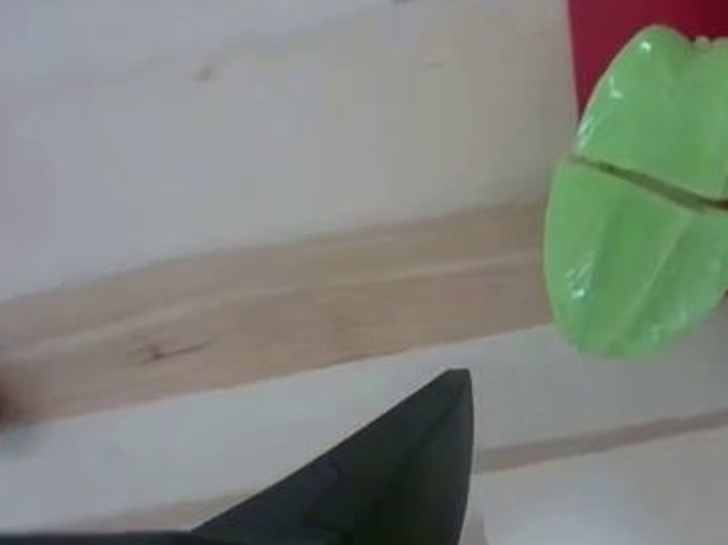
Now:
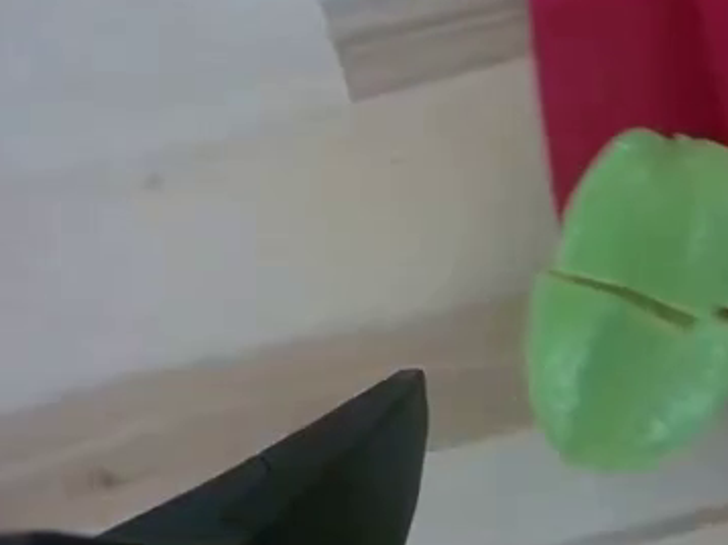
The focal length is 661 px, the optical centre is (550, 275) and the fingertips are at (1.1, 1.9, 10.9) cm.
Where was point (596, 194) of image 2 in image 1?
[616, 85]
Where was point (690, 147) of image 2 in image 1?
[707, 44]
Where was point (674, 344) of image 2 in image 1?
[683, 233]
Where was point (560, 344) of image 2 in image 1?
[576, 229]
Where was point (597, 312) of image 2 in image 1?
[613, 198]
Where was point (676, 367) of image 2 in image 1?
[684, 255]
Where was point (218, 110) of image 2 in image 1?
[269, 8]
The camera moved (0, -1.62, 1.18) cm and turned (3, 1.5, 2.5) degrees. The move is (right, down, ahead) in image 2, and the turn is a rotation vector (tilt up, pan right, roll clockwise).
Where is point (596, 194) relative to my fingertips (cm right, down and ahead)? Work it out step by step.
Match in image 1: (616, 85)
Lens distortion: small
Corrected for the turn = (616, 85) rotated by (-3, -1.5, -2.5) degrees = (590, 120)
Disparity in y = 120 − 194 = -74 px
Pixels from centre = 120 − 275 = -155 px
Depth = (focal length × move down − pixels from centre × move ahead) ÷ disparity = (661 × (-1.62) − (-155) × 1.18) ÷ (-74) = (-1070.82 − (-182.9)) ÷ (-74) = -887.92 ÷ (-74) = 12.0 cm
Right of the camera = (x − centre x) × depth ÷ focal length = (596 − 550) × 12.0 ÷ 661 = 0.8 cm
Down from the camera = (y − centre y) × depth ÷ focal length = (194 − 275) × 12.0 ÷ 661 = -1.5 cm
Offset = (right, down, depth) − fingertips = (0.8, -1.5, 12.0) − (1.1, 1.9, 10.9) = (-0.3, -3.4, 1.1) cm
Between the fingers? no
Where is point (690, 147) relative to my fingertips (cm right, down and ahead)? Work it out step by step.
Match in image 1: (707, 44)
Lens distortion: small
Corrected for the turn = (707, 44) rotated by (-3, -1.5, -2.5) degrees = (677, 77)
Disparity in y = 77 − 147 = -70 px
Pixels from centre = 77 − 275 = -198 px
Depth = (focal length × move down − pixels from centre × move ahead) ÷ disparity = (661 × (-1.62) − (-198) × 1.18) ÷ (-70) = (-1070.82 − (-233.64)) ÷ (-70) = -837.18 ÷ (-70) = 12.0 cm
Right of the camera = (x − centre x) × depth ÷ focal length = (690 − 550) × 12.0 ÷ 661 = 2.5 cm
Down from the camera = (y − centre y) × depth ÷ focal length = (147 − 275) × 12.0 ÷ 661 = -2.3 cm
Offset = (right, down, depth) − fingertips = (2.5, -2.3, 12.0) − (1.1, 1.9, 10.9) = (1.4, -4.2, 1.1) cm
Between the fingers? no
